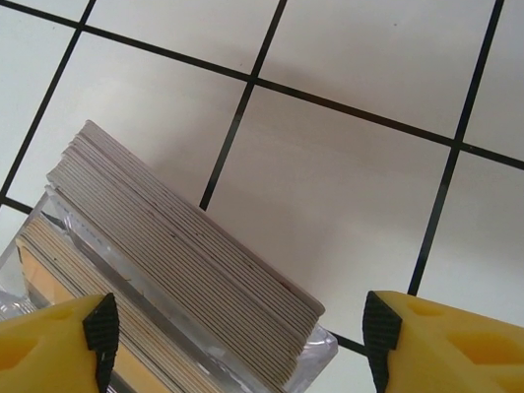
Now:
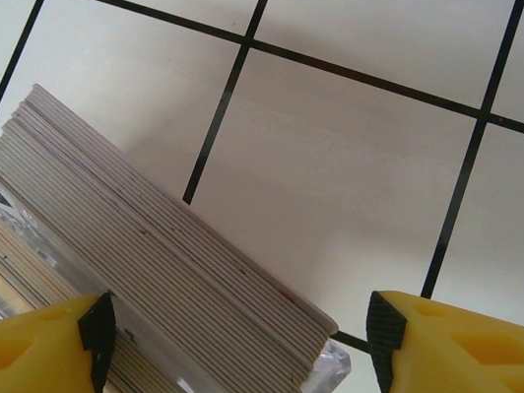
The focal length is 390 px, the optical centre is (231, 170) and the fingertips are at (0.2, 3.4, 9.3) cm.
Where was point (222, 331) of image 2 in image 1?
[234, 313]
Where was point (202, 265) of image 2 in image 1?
[219, 261]
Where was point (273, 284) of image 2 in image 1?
[274, 276]
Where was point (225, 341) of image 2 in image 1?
[237, 321]
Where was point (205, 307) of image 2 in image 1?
[221, 295]
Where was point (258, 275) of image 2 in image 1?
[262, 269]
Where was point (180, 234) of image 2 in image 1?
[202, 238]
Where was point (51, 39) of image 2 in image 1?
[82, 76]
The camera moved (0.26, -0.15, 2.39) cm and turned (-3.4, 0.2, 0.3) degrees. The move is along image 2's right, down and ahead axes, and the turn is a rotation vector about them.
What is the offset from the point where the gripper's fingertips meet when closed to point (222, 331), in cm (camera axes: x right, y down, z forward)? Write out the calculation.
Match in image 1: (234, 313)
Lens distortion: small
Without the rotation = (234, 313) rotated by (3.4, -0.2, -0.3) degrees = (233, 287)
Parallax in y = 287 − 331 = -44 px
Pixels from centre = 287 − 170 = 117 px
Depth = (focal length × move down − pixels from centre × move ahead) ÷ parallax = (390 × (-0.15) − 117 × 2.39) ÷ (-44) = (-58.5 − 279.63) ÷ (-44) = -338.13 ÷ (-44) = 7.7 cm
Right of the camera = (x − centre x) × depth ÷ focal length = (222 − 231) × 7.7 ÷ 390 = -0.2 cm
Down from the camera = (y − centre y) × depth ÷ focal length = (331 − 170) × 7.7 ÷ 390 = 3.2 cm
From the fingertips = (right, down, depth) − fingertips = (-0.2, 3.2, 7.7) − (0.2, 3.4, 9.3) = (-0.4, -0.2, -1.6) cm
Would the fingertips close on that exact spot? yes
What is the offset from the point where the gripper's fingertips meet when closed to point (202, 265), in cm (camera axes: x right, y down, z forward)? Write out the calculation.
Match in image 1: (219, 261)
Lens distortion: small
Without the rotation = (219, 261) rotated by (3.4, -0.2, -0.3) degrees = (218, 237)
Parallax in y = 237 − 265 = -28 px
Pixels from centre = 237 − 170 = 67 px
Depth = (focal length × move down − pixels from centre × move ahead) ÷ parallax = (390 × (-0.15) − 67 × 2.39) ÷ (-28) = (-58.5 − 160.13) ÷ (-28) = -218.63 ÷ (-28) = 7.8 cm
Right of the camera = (x − centre x) × depth ÷ focal length = (202 − 231) × 7.8 ÷ 390 = -0.6 cm
Down from the camera = (y − centre y) × depth ÷ focal length = (265 − 170) × 7.8 ÷ 390 = 1.9 cm
From the fingertips = (right, down, depth) − fingertips = (-0.6, 1.9, 7.8) − (0.2, 3.4, 9.3) = (-0.8, -1.5, -1.5) cm
Would the fingertips close on that exact spot? no
